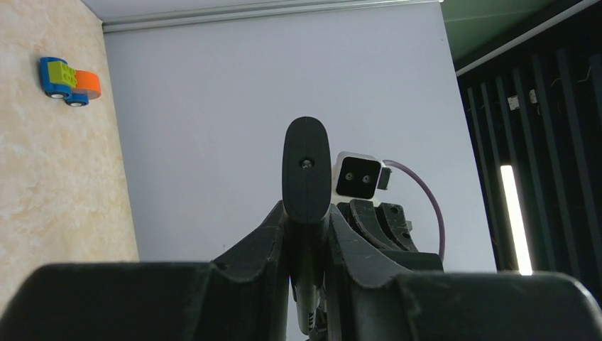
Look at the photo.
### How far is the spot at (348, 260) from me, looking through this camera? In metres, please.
0.084 m

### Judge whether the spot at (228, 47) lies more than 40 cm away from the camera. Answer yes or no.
Yes

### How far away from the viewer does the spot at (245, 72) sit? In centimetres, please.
82.5 cm

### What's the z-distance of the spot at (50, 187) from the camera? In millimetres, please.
454 mm

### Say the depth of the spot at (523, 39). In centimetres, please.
197.5 cm

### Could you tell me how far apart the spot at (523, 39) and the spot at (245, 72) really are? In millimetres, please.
2041 mm

